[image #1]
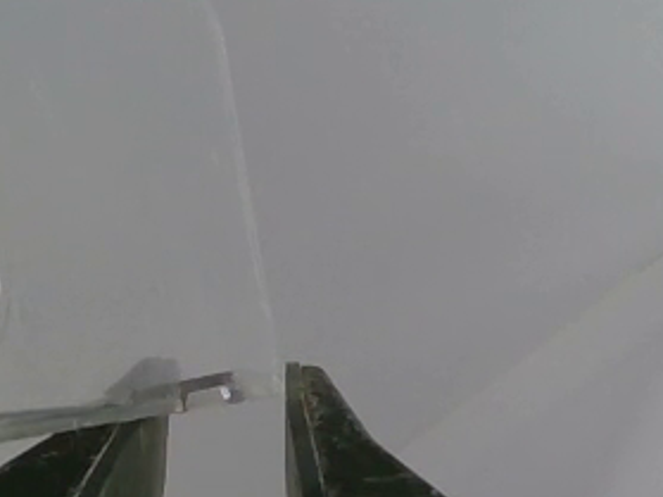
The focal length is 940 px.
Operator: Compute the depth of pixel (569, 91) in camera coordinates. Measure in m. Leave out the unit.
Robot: 0.843
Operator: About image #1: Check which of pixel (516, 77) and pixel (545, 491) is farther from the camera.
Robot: pixel (545, 491)
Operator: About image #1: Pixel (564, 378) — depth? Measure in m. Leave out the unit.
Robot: 1.059
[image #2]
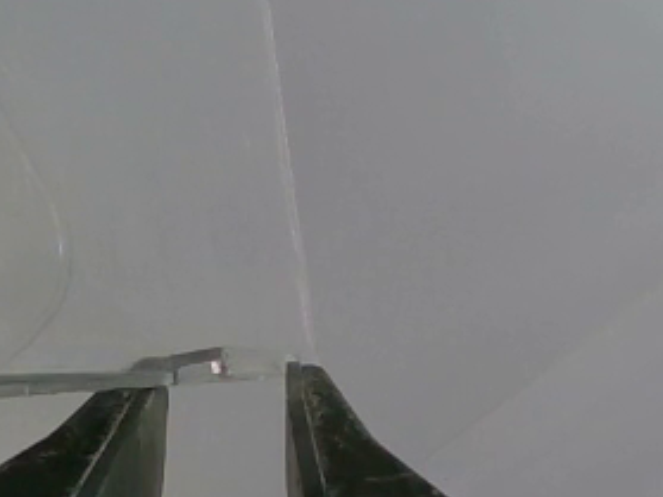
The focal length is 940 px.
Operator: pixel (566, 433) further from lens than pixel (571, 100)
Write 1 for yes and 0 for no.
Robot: 1
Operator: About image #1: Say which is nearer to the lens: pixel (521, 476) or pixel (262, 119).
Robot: pixel (262, 119)
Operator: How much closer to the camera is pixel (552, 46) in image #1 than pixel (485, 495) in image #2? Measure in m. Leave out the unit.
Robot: 0.236
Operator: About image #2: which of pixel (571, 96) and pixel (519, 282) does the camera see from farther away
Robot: pixel (519, 282)
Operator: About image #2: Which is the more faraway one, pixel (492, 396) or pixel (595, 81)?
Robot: pixel (492, 396)
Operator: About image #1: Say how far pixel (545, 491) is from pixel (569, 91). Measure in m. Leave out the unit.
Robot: 0.427
